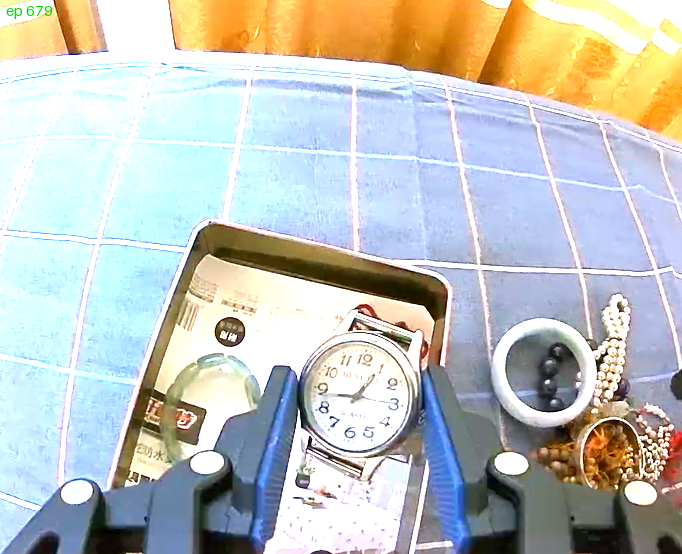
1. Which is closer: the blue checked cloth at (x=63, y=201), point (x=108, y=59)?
blue checked cloth at (x=63, y=201)
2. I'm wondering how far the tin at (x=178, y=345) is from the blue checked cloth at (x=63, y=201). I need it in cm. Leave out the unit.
15.2
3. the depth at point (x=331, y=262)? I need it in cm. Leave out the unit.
25.6
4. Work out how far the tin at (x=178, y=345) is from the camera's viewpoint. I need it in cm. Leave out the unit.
24.7
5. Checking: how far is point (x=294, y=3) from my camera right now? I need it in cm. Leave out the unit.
55.6
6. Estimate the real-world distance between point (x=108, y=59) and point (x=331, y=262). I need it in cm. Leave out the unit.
31.1
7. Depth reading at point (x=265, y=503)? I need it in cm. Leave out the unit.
7.3
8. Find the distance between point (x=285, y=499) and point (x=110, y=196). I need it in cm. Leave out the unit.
23.7
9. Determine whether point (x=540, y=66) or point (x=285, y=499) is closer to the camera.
point (x=285, y=499)
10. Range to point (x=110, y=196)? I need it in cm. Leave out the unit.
29.0
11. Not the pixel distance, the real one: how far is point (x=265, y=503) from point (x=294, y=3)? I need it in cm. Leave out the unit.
65.6
